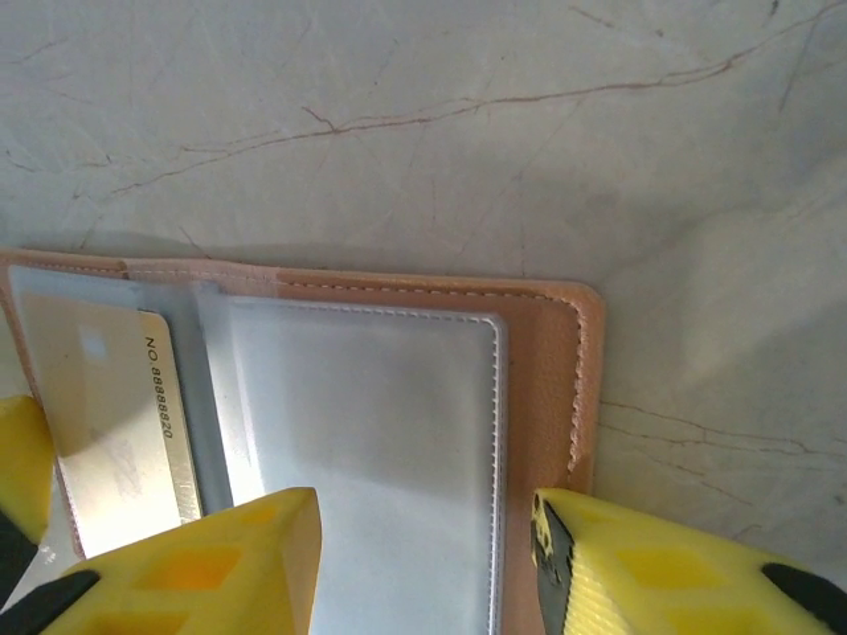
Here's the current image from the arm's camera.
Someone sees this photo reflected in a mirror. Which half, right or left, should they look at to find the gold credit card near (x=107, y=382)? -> right
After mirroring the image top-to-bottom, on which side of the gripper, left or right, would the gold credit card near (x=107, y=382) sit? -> left
